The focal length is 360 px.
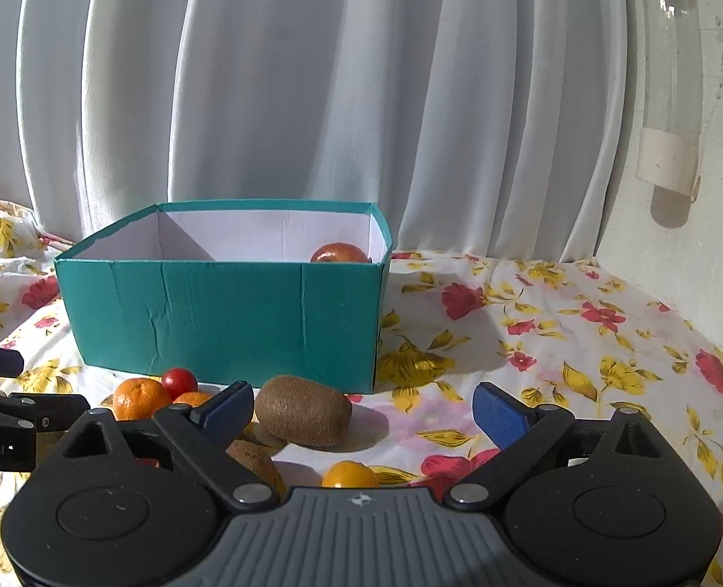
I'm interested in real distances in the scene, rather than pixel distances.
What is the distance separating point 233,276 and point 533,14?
54.3 centimetres

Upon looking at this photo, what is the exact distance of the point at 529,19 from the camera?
15.13 inches

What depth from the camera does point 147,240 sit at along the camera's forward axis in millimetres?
401

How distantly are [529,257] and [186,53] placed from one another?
616 mm

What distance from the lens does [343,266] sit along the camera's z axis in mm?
235

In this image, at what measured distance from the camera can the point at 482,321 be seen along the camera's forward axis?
39.2 cm

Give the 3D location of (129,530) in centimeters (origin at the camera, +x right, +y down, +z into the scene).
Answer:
(-3.6, 3.6, 3.9)

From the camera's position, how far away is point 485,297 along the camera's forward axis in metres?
0.445

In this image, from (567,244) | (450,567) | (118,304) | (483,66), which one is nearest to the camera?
(450,567)

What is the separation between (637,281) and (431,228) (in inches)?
14.69

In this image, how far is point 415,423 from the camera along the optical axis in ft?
0.838

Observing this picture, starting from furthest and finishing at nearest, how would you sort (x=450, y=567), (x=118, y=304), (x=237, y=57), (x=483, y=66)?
(x=483, y=66) → (x=237, y=57) → (x=118, y=304) → (x=450, y=567)

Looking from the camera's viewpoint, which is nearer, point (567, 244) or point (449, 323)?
point (449, 323)

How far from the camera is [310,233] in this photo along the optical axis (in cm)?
43.2

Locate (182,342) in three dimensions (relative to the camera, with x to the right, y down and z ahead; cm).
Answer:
(-13.8, 3.8, 25.9)

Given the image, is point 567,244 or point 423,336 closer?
point 423,336

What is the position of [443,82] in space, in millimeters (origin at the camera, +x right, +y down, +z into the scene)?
(113, -290, 438)

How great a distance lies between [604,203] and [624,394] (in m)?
0.424

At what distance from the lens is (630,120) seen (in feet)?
1.485

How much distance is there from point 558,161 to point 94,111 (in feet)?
2.323

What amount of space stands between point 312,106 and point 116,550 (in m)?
0.507

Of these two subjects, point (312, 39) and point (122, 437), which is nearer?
point (122, 437)

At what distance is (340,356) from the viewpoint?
26.4cm
